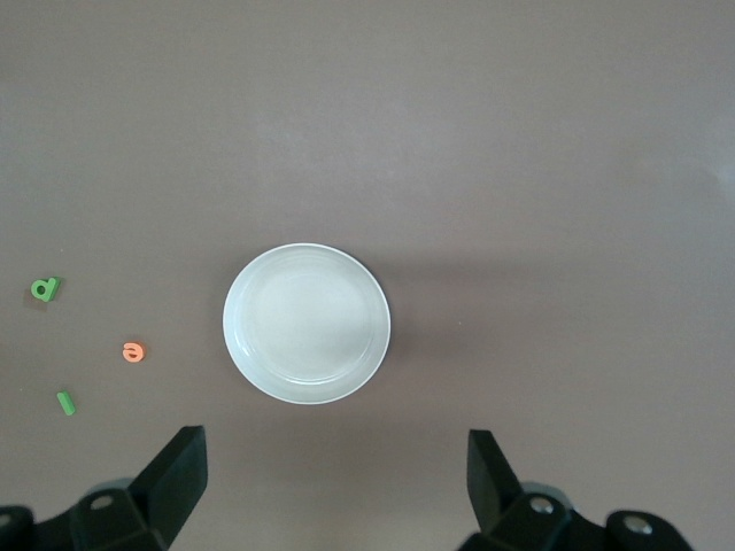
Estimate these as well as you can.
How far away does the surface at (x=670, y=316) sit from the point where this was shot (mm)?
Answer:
roughly 547 mm
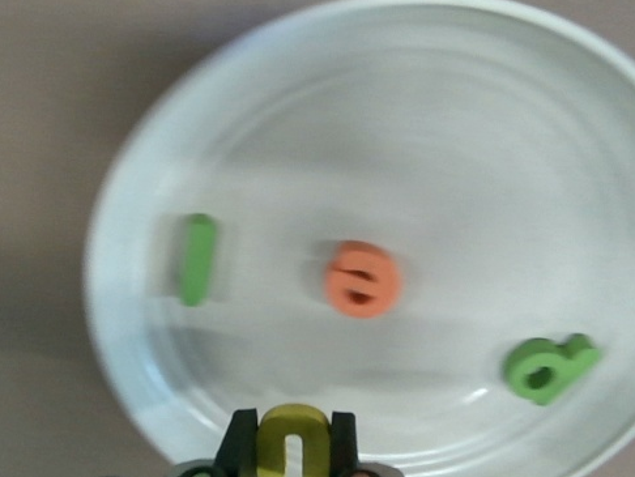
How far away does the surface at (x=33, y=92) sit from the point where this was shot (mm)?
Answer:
roughly 161 mm
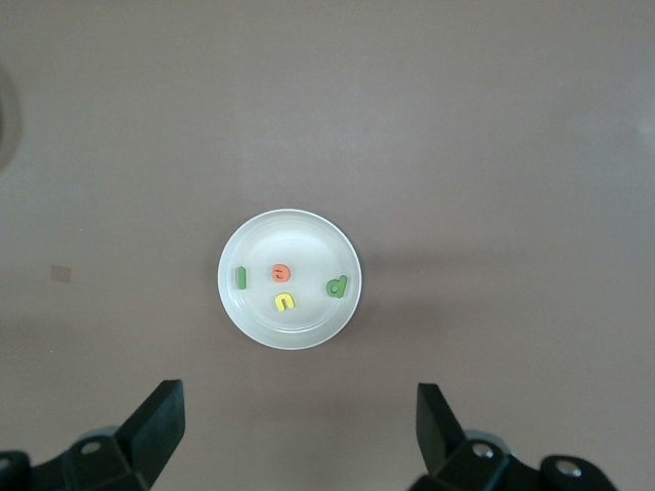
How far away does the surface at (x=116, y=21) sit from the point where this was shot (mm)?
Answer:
roughly 535 mm
